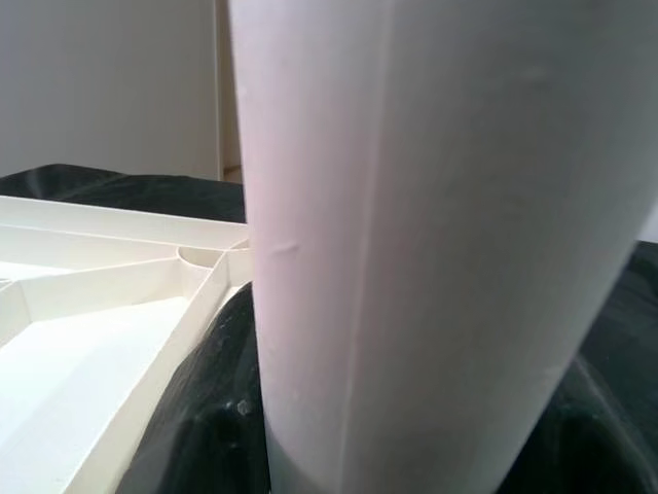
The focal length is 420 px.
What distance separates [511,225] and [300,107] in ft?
0.09

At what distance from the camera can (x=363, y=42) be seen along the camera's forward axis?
4.3 cm

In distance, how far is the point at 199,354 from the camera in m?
0.07

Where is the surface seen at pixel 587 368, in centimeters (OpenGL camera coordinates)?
(4.0, -2.0, -6.4)

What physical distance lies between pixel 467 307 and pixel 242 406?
0.03m

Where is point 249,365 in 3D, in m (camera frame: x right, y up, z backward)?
(-0.012, -0.018, -0.062)

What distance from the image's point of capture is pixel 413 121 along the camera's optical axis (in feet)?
0.15

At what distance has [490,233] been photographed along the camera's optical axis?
49 mm

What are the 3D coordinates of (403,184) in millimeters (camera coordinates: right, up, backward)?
(9, 7, -48)

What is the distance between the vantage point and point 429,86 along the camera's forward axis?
0.143ft

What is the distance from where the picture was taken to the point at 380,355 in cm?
5.7

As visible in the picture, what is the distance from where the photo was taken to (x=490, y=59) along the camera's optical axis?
0.04 metres

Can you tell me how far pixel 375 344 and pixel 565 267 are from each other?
27 mm

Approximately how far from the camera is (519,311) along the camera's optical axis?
0.06 metres

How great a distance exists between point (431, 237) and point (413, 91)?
1.7 centimetres

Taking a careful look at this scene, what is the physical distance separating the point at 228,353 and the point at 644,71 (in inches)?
2.48

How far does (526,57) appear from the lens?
0.04 metres
